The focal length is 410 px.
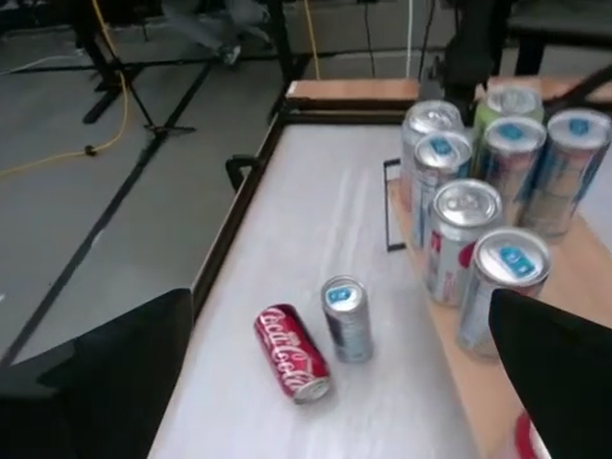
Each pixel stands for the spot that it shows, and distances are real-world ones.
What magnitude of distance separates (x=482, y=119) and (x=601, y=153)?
0.11 metres

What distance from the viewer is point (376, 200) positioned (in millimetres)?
731

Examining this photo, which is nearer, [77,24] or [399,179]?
[399,179]

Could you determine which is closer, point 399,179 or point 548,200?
point 548,200

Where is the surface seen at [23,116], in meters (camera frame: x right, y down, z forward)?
(-2.028, -0.810, 2.909)

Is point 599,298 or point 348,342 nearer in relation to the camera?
point 599,298

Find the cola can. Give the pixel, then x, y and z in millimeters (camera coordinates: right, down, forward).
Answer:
(292,353), at (-17, 152, 503)

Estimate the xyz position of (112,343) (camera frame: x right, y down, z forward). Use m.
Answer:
(-0.035, 0.021, 0.073)

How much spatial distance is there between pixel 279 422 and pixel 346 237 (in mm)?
305

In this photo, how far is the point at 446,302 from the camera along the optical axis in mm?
411

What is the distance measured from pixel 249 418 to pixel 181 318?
1.590 ft

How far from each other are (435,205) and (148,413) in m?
0.31

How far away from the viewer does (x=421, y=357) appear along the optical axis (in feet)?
1.78

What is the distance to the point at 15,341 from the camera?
169.6 centimetres

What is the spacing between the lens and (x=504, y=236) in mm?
309

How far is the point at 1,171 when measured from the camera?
8.256 ft

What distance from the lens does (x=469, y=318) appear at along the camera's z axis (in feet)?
1.12

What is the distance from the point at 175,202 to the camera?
6.815ft
